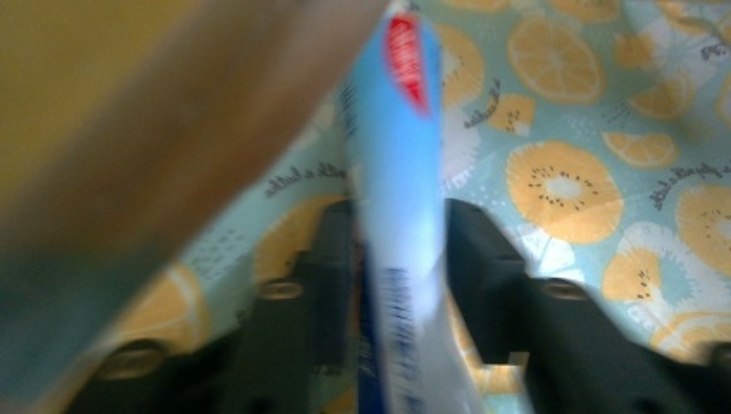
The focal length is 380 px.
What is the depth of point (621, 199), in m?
0.15
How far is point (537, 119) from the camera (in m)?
0.16
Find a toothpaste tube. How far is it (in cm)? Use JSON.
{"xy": [388, 92], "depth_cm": 8.8}
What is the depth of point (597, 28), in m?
0.19
